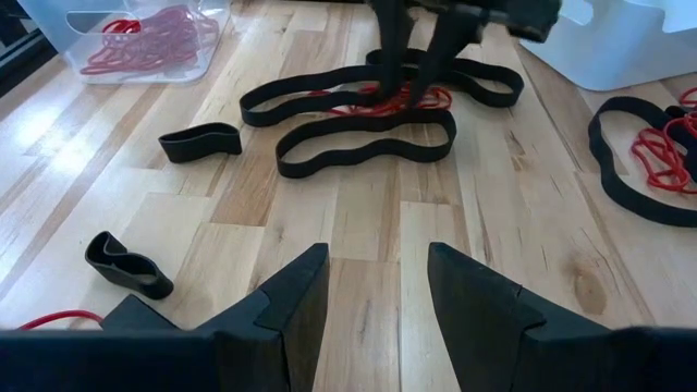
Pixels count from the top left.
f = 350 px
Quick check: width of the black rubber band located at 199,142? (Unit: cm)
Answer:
2.4
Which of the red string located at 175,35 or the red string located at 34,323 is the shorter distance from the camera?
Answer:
red string located at 34,323
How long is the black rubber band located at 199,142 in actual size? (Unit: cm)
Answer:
5.4
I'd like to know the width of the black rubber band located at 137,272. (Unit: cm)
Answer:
2.1
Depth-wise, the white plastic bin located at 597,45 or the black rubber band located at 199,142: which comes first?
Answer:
black rubber band
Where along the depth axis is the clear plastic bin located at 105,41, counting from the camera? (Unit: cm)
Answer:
30.3
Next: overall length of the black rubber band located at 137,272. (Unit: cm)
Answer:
5.3
